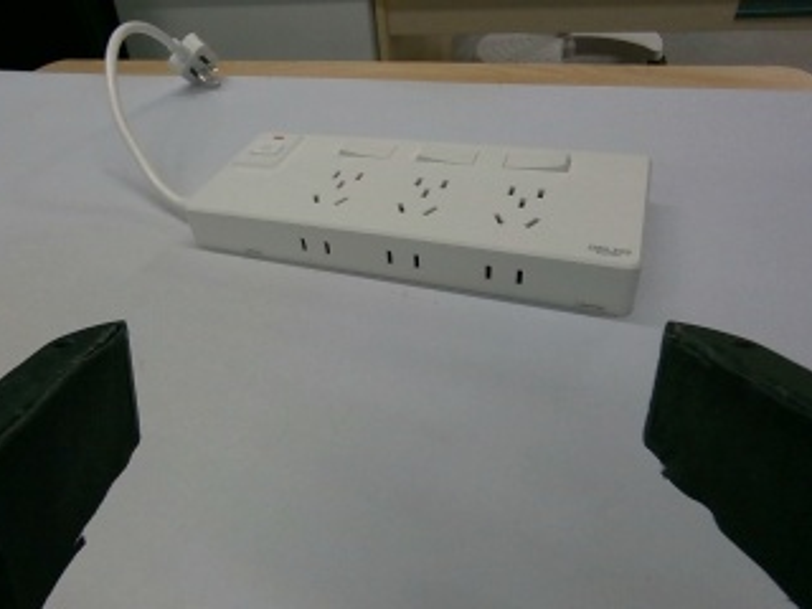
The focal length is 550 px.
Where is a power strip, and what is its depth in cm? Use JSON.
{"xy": [506, 222], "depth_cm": 23.2}
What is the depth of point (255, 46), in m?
1.62
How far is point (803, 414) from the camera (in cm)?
6.4
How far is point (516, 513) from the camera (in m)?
0.16
